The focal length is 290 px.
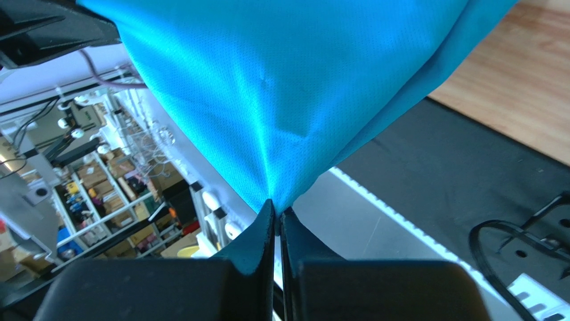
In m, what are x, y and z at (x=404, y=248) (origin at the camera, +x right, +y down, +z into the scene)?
(0.127, 0.091, 0.295)

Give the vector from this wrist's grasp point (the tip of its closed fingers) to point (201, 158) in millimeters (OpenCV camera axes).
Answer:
(-194, -21, 544)

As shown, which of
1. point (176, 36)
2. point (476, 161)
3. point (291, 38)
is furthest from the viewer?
point (476, 161)

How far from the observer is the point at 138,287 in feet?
0.101

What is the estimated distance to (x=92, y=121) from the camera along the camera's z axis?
1.424 m

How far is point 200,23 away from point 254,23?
3.4cm

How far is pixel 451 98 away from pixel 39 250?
84.9cm

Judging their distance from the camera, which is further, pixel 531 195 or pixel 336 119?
pixel 531 195

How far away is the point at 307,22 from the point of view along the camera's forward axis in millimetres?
159

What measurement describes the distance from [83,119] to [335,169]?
1.492 metres

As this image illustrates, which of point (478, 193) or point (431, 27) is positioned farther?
point (478, 193)

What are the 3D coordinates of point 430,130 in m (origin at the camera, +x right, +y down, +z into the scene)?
(0.112, -0.022, 0.214)

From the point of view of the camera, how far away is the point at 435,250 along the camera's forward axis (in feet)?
0.855

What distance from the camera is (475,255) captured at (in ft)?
0.761

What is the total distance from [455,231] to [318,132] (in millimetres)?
179

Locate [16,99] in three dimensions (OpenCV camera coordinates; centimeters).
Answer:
(-58.5, -13.3, 62.8)

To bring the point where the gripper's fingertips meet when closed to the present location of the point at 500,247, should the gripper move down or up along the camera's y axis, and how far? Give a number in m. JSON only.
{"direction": "down", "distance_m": 0.048}

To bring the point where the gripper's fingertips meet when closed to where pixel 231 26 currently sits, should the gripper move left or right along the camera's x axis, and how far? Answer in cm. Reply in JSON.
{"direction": "left", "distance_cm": 2.8}

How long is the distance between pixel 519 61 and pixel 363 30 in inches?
3.52

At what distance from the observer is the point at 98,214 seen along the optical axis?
167.40 inches

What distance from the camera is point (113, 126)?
1413 millimetres

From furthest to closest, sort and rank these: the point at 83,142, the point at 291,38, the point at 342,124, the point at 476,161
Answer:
1. the point at 83,142
2. the point at 476,161
3. the point at 291,38
4. the point at 342,124

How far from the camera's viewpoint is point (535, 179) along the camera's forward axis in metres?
0.177

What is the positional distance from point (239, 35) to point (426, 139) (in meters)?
0.156

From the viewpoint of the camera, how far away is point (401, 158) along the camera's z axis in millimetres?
244

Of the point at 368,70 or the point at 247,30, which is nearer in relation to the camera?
the point at 368,70

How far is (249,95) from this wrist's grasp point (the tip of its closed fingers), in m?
0.054
